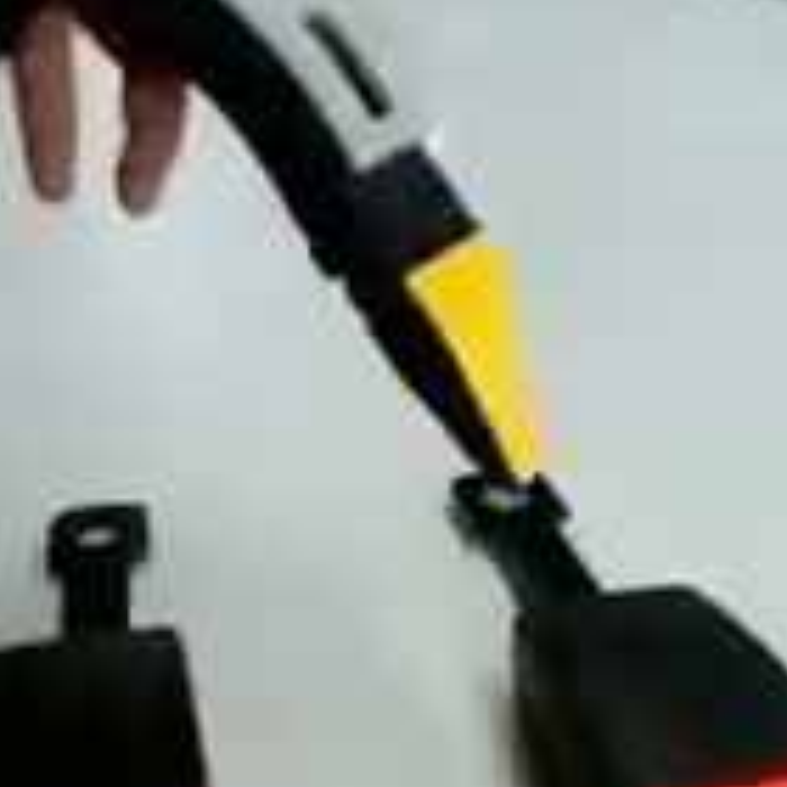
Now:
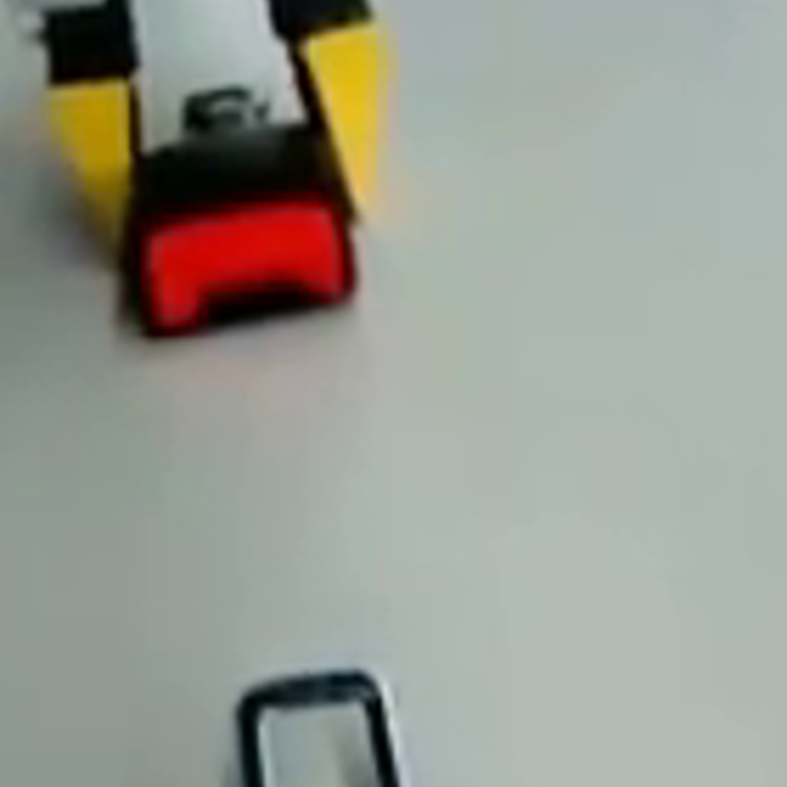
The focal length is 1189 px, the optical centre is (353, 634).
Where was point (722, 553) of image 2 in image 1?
out of view
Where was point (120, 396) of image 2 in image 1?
out of view
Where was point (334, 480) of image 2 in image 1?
out of view
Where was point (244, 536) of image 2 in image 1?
out of view
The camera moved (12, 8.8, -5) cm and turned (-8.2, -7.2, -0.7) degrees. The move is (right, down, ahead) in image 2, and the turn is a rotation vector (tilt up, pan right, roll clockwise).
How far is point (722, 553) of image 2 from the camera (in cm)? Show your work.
In image 1: out of view, so can't triangulate
Depth by eye ≈ 19.8 cm
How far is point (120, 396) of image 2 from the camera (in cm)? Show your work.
In image 1: out of view, so can't triangulate
Depth by eye ≈ 25.1 cm
